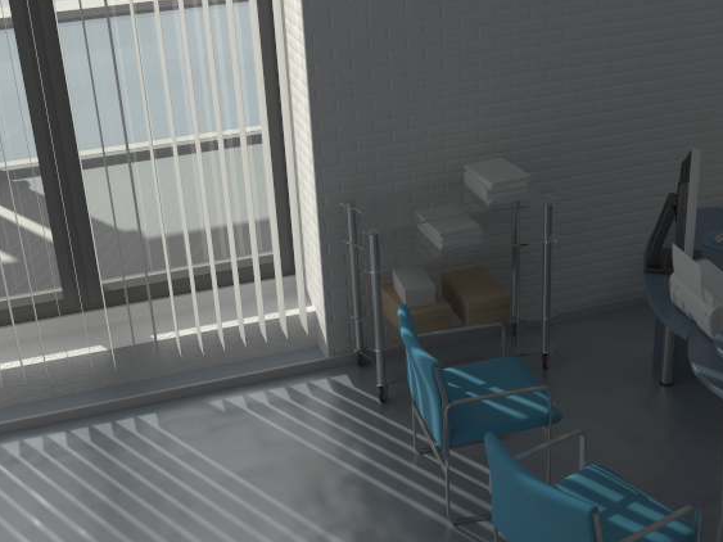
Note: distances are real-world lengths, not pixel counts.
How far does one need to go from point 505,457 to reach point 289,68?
238cm

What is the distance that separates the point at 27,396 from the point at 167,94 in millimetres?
1576

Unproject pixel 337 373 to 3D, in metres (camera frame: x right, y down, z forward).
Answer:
(-0.11, 0.48, 5.38)

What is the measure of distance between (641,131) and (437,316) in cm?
141

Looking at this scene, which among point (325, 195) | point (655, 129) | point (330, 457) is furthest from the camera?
point (655, 129)

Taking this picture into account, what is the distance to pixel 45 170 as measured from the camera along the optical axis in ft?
17.1

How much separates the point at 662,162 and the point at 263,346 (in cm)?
214

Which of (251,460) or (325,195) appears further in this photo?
(325,195)

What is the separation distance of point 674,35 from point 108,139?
2682mm

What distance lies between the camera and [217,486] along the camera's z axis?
461cm

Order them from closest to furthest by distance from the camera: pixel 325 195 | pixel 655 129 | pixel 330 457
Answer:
pixel 330 457 → pixel 325 195 → pixel 655 129

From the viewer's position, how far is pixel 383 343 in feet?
16.3

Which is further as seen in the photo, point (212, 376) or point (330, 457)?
point (212, 376)

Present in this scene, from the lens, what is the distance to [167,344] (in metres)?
5.38

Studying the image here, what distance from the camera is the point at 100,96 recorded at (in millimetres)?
5217

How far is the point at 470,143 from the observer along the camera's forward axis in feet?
17.1

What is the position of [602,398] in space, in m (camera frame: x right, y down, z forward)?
(1.07, 0.57, 5.05)

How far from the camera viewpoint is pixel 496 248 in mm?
4960

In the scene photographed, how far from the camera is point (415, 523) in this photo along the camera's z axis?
432 cm

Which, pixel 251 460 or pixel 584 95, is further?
pixel 584 95

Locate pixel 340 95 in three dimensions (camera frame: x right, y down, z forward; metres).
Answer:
(-0.09, -0.76, 4.93)

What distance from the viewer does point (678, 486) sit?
4.45m

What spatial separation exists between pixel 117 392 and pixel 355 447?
4.07 feet
